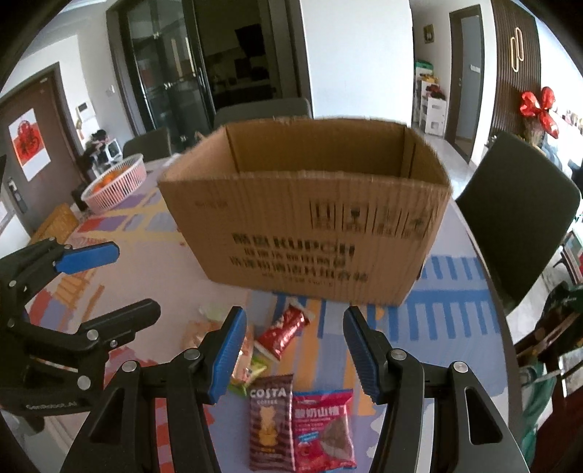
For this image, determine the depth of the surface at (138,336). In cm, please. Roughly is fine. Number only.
23
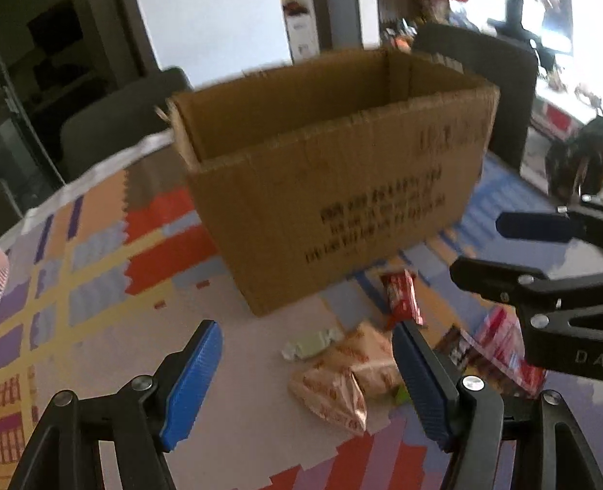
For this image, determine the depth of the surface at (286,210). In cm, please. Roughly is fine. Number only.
17
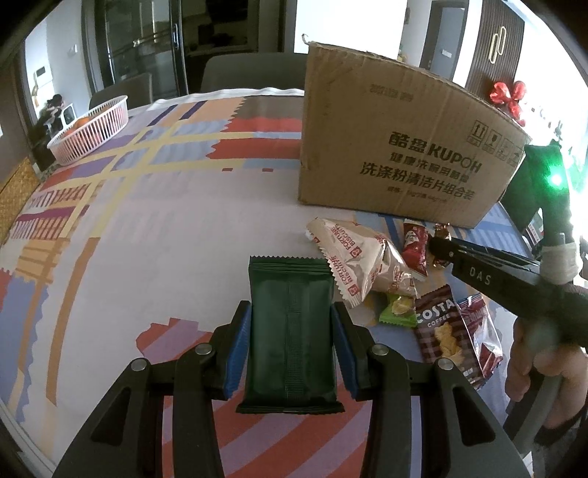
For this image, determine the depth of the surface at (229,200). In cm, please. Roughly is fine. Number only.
23
